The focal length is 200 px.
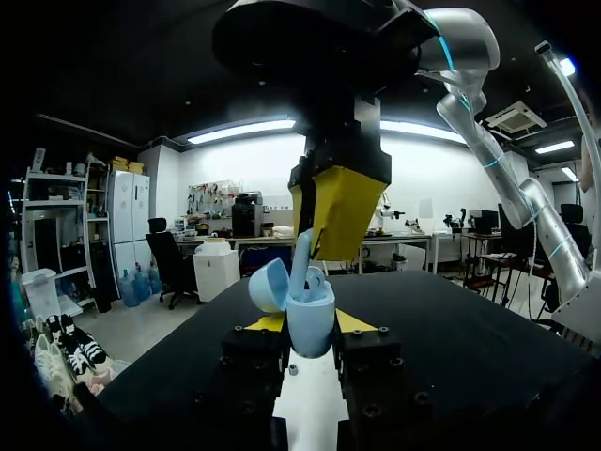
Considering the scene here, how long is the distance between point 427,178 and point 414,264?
5.087ft

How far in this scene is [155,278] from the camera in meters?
2.169

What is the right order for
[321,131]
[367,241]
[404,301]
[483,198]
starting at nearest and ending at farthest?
[321,131], [404,301], [367,241], [483,198]

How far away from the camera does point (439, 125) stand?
2544mm

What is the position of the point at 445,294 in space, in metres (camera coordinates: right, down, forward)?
(0.343, 0.152, 0.420)

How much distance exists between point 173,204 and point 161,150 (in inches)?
42.06

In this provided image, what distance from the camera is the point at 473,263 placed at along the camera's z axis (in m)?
2.128

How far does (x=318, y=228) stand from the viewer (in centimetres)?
7.6

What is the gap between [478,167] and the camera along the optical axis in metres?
2.968

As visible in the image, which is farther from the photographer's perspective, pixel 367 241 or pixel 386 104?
pixel 386 104

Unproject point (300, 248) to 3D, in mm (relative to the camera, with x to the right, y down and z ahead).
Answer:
(-6, 5, 89)

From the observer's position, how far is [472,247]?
2.769 metres

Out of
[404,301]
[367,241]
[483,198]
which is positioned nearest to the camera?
[404,301]

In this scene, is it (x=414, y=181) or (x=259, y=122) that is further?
(x=414, y=181)

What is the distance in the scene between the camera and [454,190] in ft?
9.832

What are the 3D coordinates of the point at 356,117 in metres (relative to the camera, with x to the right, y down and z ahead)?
(0.016, -0.045, 0.065)

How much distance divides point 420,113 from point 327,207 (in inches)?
148.09

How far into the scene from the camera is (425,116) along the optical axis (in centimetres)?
258.7

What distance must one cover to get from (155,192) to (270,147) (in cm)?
220.5

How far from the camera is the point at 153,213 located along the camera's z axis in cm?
255.5

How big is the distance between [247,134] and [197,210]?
164.5 cm

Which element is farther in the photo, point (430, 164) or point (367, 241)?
point (430, 164)

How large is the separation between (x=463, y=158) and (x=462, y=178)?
19.38 inches
